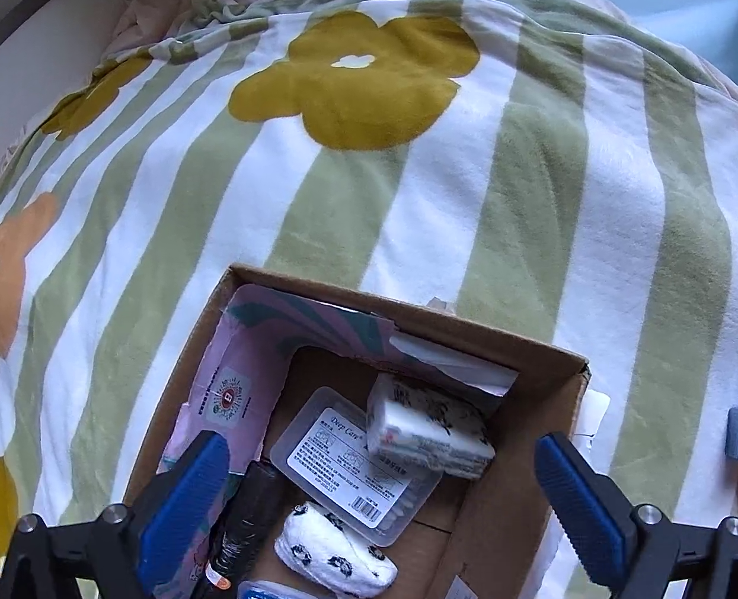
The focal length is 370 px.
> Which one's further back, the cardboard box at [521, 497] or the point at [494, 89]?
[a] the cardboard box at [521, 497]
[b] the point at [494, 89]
[b]
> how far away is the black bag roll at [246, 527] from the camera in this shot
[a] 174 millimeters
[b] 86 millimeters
[a]
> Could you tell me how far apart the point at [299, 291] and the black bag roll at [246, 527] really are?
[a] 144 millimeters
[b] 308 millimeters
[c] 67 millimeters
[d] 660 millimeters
[a]
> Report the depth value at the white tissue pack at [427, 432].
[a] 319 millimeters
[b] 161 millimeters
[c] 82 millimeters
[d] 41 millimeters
[b]
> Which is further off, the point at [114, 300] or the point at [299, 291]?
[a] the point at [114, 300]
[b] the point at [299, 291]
[a]
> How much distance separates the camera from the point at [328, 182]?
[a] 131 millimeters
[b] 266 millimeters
[b]
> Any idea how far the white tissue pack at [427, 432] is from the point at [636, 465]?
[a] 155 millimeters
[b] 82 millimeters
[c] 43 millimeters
[a]
